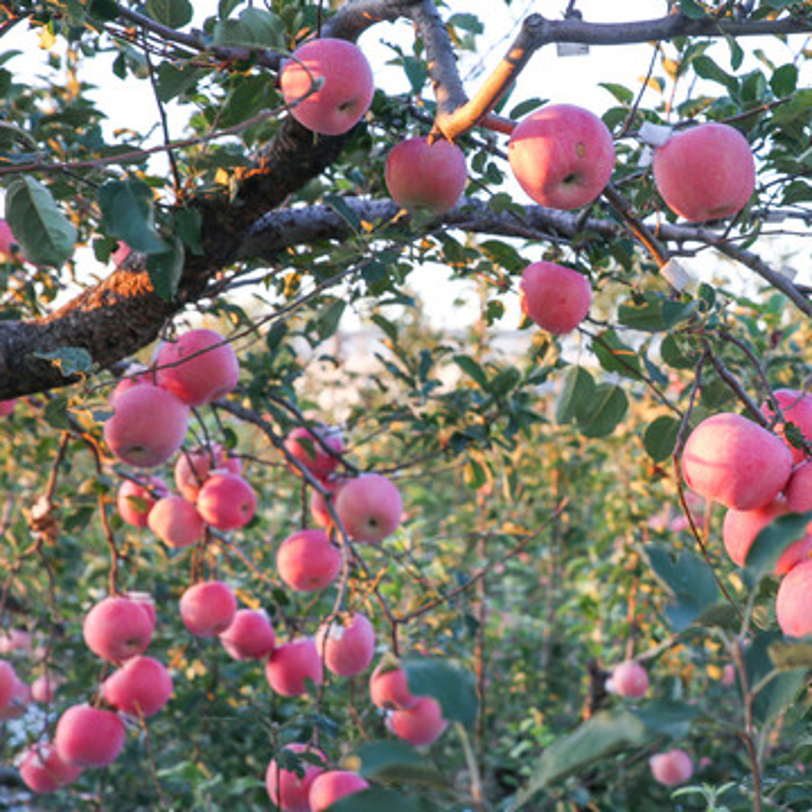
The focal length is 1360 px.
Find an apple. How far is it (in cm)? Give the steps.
Pixel: (736, 463)
Opposite edges: (684, 447), (788, 477)
Apparent size = √((788 − 684)² + (477 − 447)²) = 108 px
True size ≈ 9.0 cm
Distance = focal length × true size / apparent size = 1360 × 9.0 / 108 = 113.3 cm
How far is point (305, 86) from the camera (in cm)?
128.8
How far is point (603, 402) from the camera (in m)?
1.515
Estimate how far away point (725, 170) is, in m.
1.294
